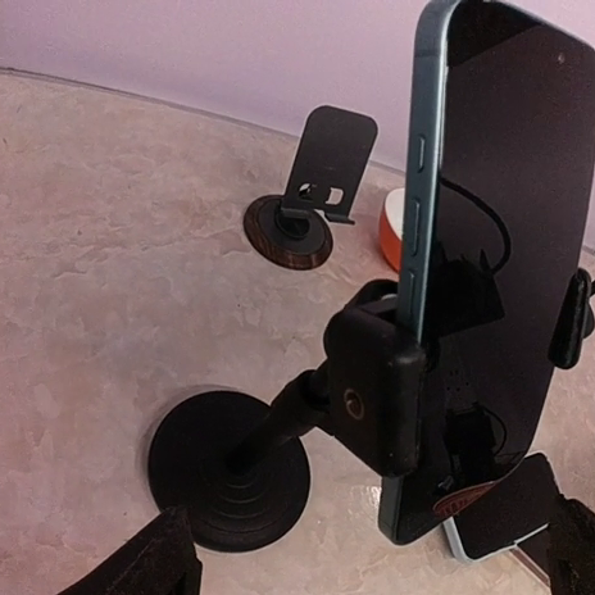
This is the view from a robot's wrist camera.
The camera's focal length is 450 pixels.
Is the blue phone positioned less than 5 cm from the arm's fingertips?
nope
How far forward must the end effector still travel before its fingertips draw level with the phone stand at pixel x=284, y=227? Reply in plain English.
Estimated 35.0 cm.
Could you work out how far sideways the hand must move to line up with the black round-based pole stand at pixel x=241, y=509? Reply in plain English.
Probably 8.0 cm to the left.
Estimate how far the phone stand at pixel x=284, y=227 sits to the left or right of the gripper tips. Reply in plain English.
Something like 7.8 cm to the left.
What's the depth of the black round-based pole stand at pixel x=241, y=509 in this frame? Reply in plain English.
It's about 26.2 cm away.
